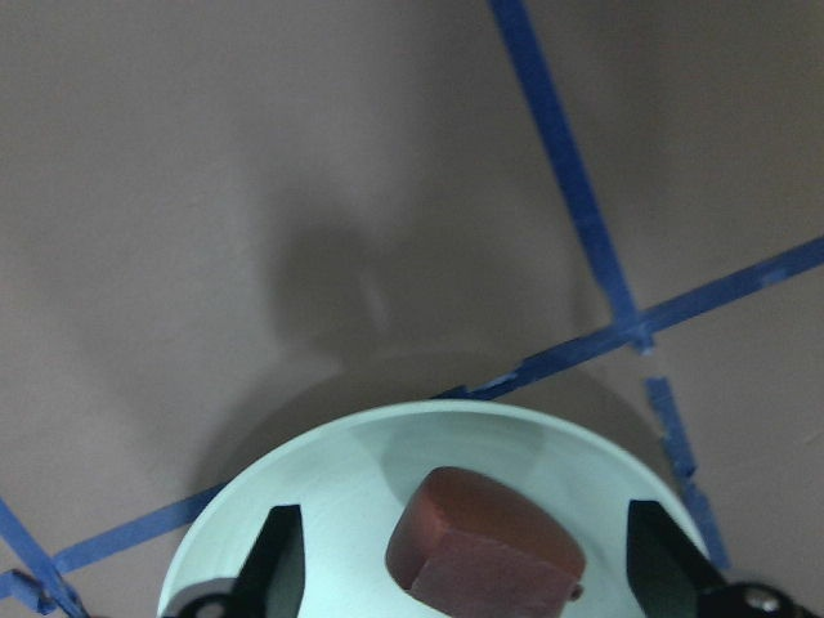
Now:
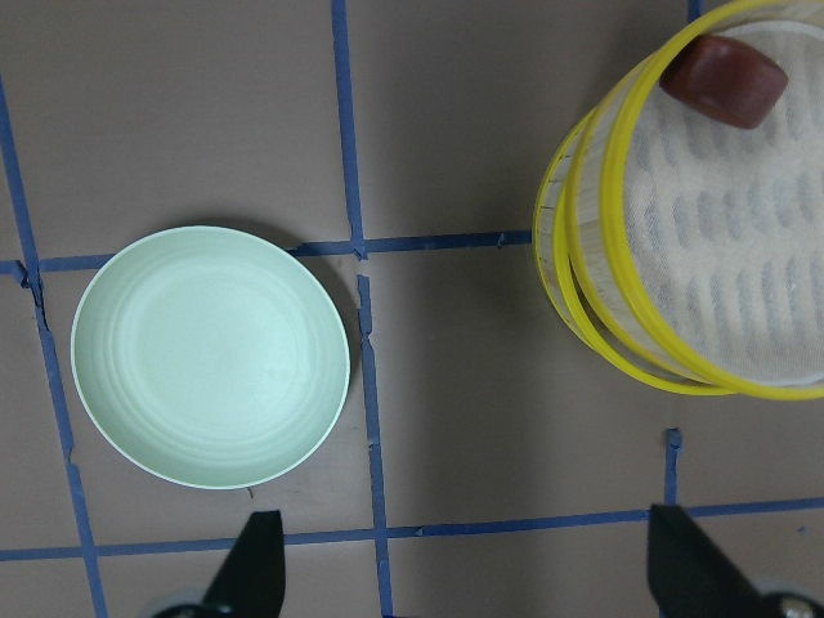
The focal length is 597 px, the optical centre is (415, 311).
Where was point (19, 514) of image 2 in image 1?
out of view
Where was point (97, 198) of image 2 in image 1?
[102, 420]
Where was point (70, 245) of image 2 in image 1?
[89, 516]
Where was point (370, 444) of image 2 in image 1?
out of view
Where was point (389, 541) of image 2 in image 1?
out of view
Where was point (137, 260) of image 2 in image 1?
[226, 520]
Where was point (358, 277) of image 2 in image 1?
[644, 383]
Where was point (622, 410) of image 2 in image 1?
out of view
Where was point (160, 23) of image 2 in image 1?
[79, 20]
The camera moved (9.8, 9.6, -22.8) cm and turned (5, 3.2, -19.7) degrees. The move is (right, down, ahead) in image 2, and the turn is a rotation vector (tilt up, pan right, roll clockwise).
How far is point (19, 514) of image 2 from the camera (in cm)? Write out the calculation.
Same point in image 1: out of view, so can't triangulate
Depth by eye ≈ 48.2 cm
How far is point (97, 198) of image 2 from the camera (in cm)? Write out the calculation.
Same point in image 1: (102, 420)
Lens distortion: small
With the camera's turn undone = (102, 420) rotated by (-5, -3.2, 19.7) degrees = (26, 354)
Shift in y = 354 - 198 = 156 px
Pixels from centre = 354 - 311 = 43 px
Depth = (focal length * move down - pixels from centre * move ahead) / shift = (597 * 9.6 - 43 * (-22.8)) / 156 = (5731.2 - (-980.4)) / 156 = 6711.6 / 156 = 43.0 cm
